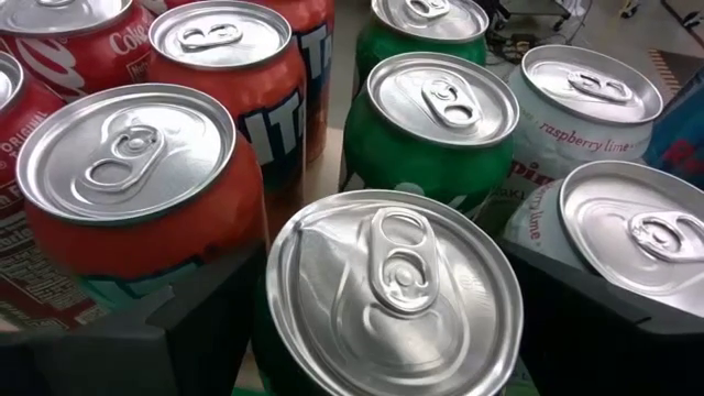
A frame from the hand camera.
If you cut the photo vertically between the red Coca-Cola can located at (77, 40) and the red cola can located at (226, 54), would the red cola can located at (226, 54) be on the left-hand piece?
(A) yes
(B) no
(B) no
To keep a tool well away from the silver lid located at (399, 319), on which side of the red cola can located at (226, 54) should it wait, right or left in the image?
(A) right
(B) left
(B) left
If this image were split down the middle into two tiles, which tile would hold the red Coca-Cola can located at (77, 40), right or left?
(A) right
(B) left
(B) left
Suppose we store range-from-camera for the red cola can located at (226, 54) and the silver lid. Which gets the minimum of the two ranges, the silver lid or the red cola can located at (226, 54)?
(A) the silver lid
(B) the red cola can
(A) the silver lid
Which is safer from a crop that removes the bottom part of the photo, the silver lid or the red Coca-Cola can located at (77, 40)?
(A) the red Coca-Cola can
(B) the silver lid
(A) the red Coca-Cola can
